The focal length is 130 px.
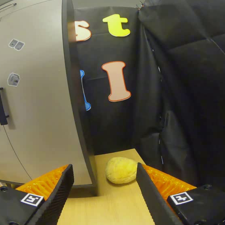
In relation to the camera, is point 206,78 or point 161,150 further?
point 161,150

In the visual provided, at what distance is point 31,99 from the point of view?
1.064ft

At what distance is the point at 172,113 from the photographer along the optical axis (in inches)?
33.36

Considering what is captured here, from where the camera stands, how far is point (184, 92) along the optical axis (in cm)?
62.8

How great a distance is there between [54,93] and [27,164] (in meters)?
0.329

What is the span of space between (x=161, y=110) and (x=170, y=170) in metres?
0.548

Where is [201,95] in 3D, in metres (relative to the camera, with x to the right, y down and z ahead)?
(0.404, -0.087, 0.488)

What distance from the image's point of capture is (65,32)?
0.928 feet

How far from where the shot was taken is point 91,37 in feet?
2.528

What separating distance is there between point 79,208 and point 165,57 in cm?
102.9

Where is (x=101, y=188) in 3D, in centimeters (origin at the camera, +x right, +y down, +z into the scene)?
(-5.3, 45.1, 57.2)

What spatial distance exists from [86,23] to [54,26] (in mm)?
653

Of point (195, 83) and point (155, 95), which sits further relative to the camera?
point (155, 95)

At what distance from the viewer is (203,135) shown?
1.761 ft

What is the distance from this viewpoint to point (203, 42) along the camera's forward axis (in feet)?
1.125

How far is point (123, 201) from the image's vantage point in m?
0.463

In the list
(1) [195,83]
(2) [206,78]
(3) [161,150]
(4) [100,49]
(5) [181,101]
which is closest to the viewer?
(2) [206,78]

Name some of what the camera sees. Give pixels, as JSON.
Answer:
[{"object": "light wooden counter", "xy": [103, 222]}]
